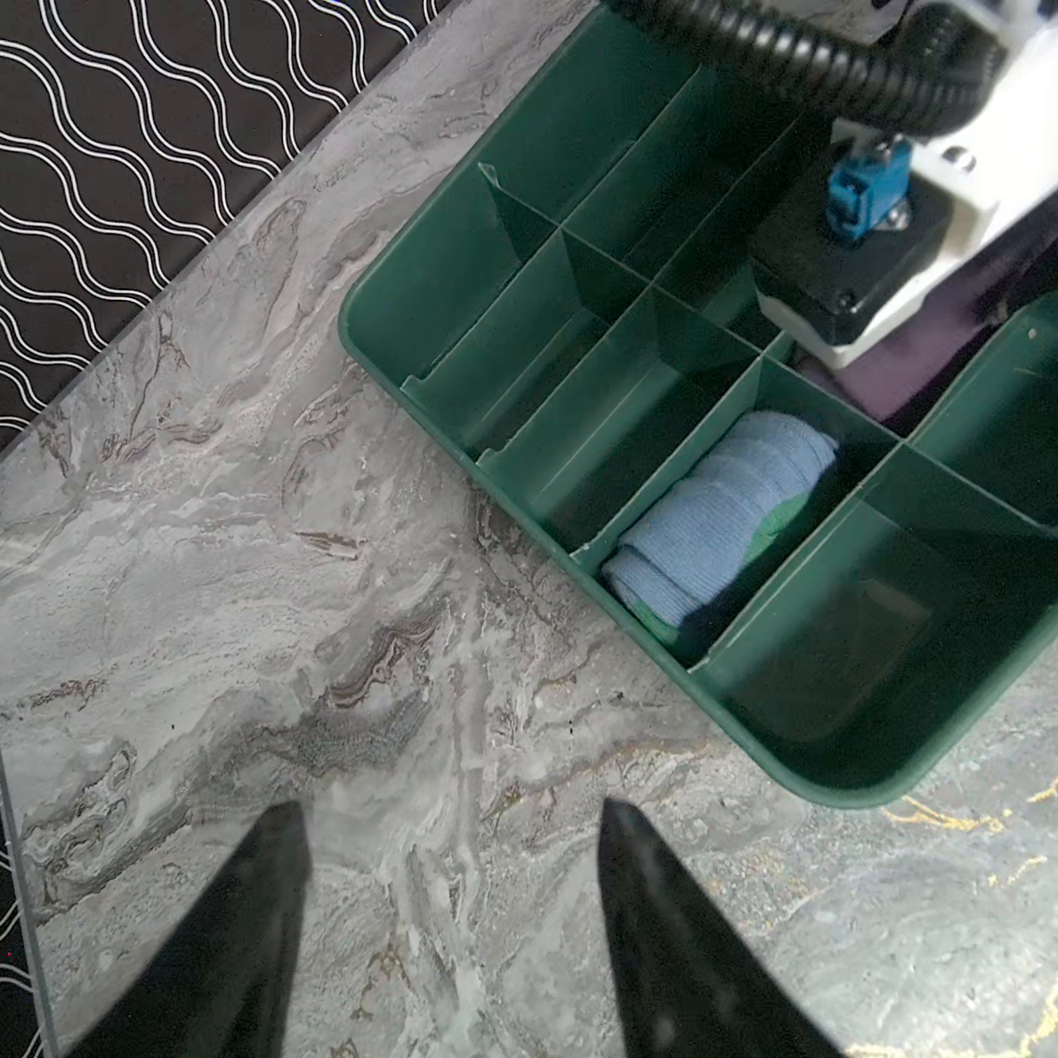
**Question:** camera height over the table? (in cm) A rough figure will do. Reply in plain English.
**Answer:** The camera is 31 cm above the table.

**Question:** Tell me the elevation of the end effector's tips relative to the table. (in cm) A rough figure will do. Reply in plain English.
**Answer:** The tool tip's height over the table is 21 cm.

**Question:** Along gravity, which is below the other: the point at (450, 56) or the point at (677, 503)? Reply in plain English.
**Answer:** The one that's lower is the point at (450, 56).

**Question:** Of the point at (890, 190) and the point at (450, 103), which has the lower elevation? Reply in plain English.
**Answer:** Of the point at (890, 190) and the point at (450, 103), the point at (450, 103) is lower.

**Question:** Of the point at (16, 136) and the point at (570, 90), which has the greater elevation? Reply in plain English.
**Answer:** The one that's higher is the point at (16, 136).

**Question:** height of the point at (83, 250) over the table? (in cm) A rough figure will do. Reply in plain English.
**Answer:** Measured up from the table, the point at (83, 250) is at 5 cm.

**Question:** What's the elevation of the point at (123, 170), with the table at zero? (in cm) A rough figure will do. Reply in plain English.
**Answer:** The point at (123, 170) is 7 cm above the table.

